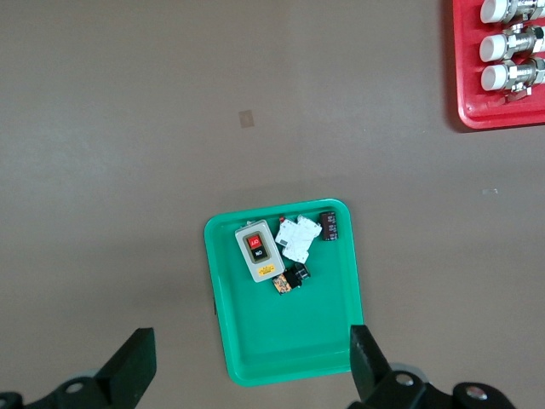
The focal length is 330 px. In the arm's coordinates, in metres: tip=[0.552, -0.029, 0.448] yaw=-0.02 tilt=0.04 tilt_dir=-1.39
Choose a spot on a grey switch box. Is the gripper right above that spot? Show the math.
Grey switch box: pixel (258, 250)
Spot straight below the gripper: (267, 213)
Gap right in the image ≈ -0.018 m
Gap up in the image ≈ -0.060 m
Image right, in the arm's axes = (cos(yaw), sin(yaw)) = (cos(-0.02), sin(-0.02)) = (1.000, -0.020)
Image up, in the arm's axes = (-sin(yaw), cos(yaw)) = (0.020, 1.000)
Move = gap right × image right + gap up × image up = -0.018 × (1.000, -0.020) + (-0.060) × (0.020, 1.000) = (-0.019, -0.060) m
New position = tip + move = (0.552, -0.029) + (-0.019, -0.060) = (0.533, -0.089) m
Distance to move = √((-0.019)² + (-0.060)²) = 0.063 m
Lined up (within 0.02 m)? 0.063 ≥ 0.02, so no
